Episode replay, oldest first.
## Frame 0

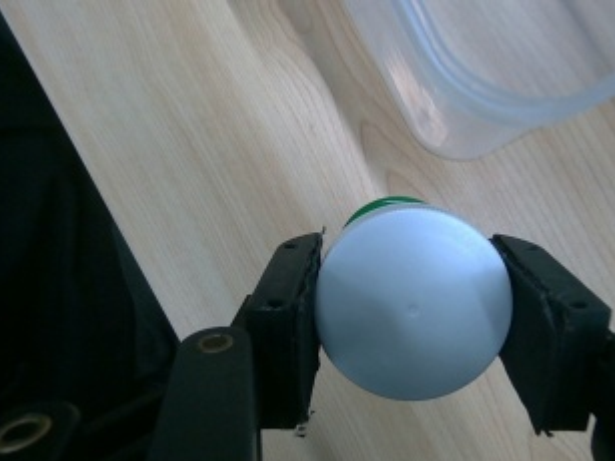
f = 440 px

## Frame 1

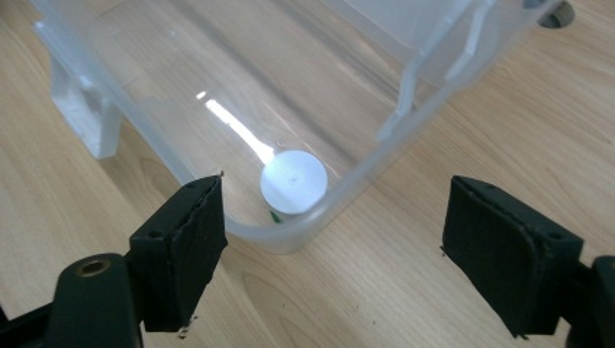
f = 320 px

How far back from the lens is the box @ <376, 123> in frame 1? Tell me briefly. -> 26.3 cm.
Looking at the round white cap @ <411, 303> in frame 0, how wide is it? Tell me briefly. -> Roughly 3.9 cm.
